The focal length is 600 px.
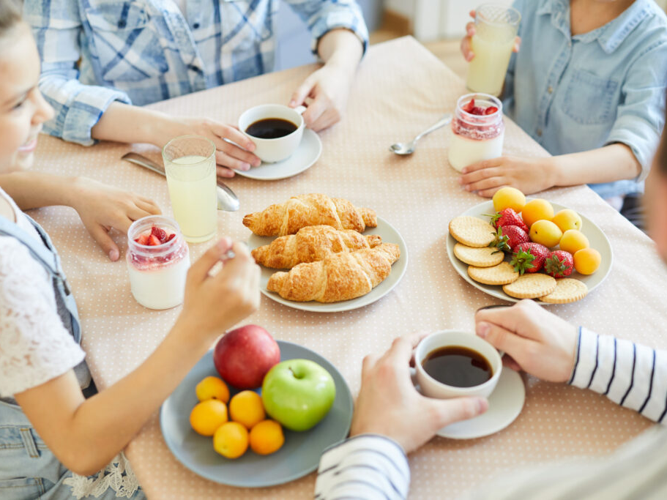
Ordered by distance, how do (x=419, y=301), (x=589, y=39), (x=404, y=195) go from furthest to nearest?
(x=589, y=39), (x=404, y=195), (x=419, y=301)

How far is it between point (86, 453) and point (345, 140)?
0.86 m

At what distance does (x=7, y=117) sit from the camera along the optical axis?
74 centimetres

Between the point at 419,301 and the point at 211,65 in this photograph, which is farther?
the point at 211,65

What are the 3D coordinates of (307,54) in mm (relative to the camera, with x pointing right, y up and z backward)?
(-139, 1053, -3249)

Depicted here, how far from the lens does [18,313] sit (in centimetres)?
73

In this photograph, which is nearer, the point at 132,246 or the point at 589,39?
the point at 132,246

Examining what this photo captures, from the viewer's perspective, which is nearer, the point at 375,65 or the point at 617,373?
the point at 617,373

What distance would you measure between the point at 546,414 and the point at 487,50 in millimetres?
964

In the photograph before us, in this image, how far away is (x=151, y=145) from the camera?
4.36ft

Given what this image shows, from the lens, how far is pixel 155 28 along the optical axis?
1509 mm

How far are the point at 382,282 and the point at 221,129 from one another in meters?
0.49

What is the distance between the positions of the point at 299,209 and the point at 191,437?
0.46 meters

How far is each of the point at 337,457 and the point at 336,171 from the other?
2.28 feet

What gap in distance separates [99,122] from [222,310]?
74 centimetres

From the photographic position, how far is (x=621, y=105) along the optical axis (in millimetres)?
1435

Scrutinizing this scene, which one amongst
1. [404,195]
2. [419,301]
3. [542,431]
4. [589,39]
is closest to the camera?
[542,431]

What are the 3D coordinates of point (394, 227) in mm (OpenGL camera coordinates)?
(114, 43, -1134)

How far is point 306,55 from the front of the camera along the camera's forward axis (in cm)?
325

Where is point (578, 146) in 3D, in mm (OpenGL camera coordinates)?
(621, 264, -1546)

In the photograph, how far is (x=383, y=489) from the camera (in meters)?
0.69

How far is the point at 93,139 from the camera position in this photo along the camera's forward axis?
131 centimetres

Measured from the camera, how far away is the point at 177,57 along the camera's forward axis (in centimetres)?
159
